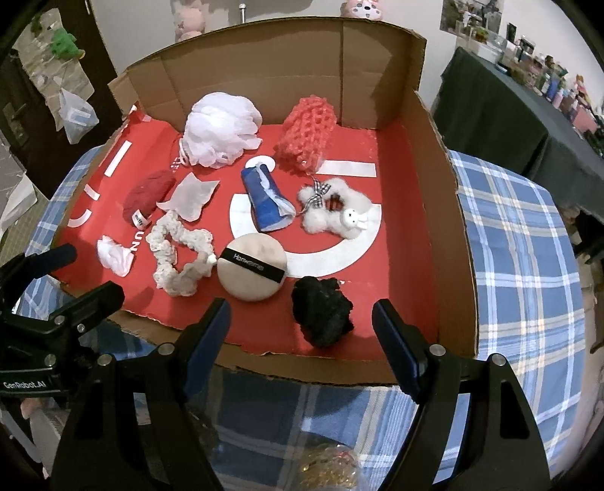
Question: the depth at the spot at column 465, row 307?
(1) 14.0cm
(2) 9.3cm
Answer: (2)

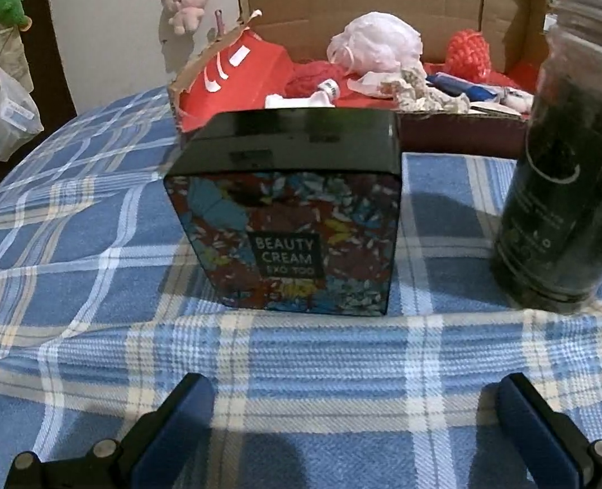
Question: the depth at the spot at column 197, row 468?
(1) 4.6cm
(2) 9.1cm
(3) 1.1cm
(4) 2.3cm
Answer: (2)

